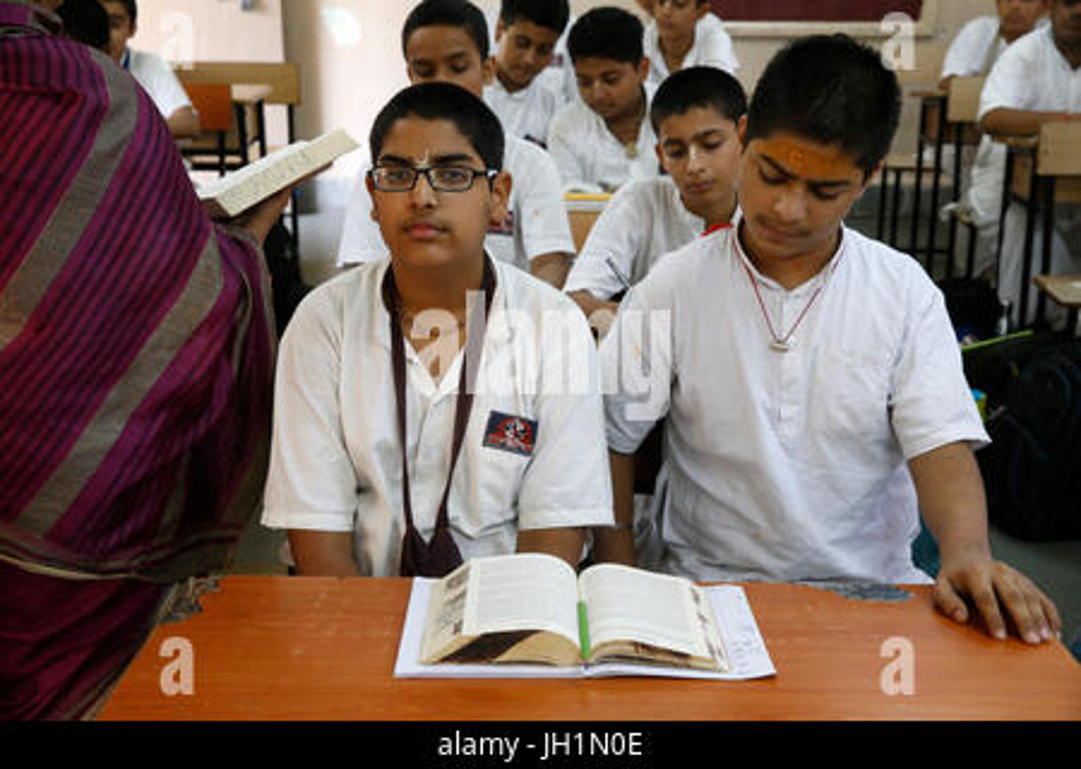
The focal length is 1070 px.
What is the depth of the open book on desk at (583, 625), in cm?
97.3
